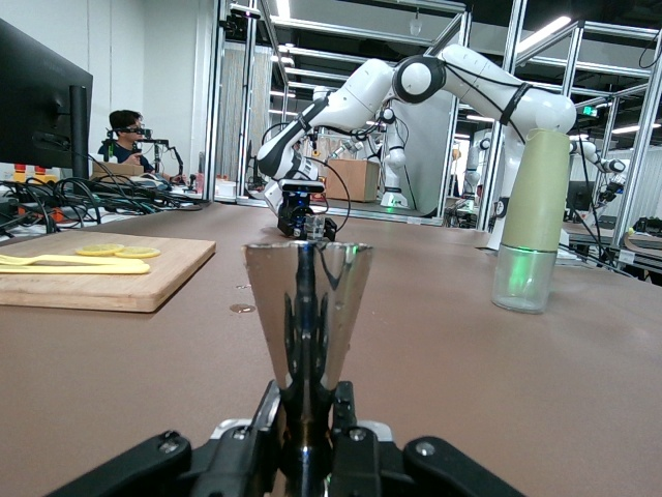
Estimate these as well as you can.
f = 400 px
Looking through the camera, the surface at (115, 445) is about 19.9 centimetres away.
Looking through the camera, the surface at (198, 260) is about 56.1 centimetres away.
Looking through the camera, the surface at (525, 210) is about 51.9 centimetres away.
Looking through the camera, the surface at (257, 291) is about 11.4 centimetres away.
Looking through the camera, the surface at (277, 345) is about 11.4 centimetres away.
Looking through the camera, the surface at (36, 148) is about 106.3 centimetres away.
